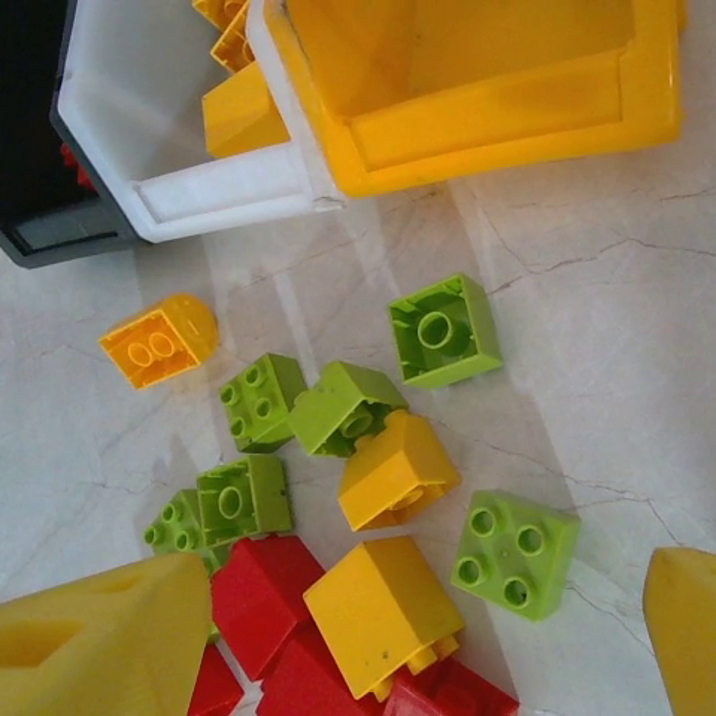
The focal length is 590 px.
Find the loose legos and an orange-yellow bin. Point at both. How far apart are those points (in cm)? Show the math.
Loose legos: pixel (393, 478), depth: about 19.2 cm
Orange-yellow bin: pixel (512, 127), depth: about 18.4 cm
Difference across the image: about 11.8 cm
Depth difference = 19.2 - 18.4 = 0.8 cm
Distance = sqrt(difference across the image^2 + depth difference^2) = sqrt(11.8^2 + 0.8^2) = 11.8 cm
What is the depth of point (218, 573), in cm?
22.6
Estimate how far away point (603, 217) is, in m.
0.20
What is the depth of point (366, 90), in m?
0.22
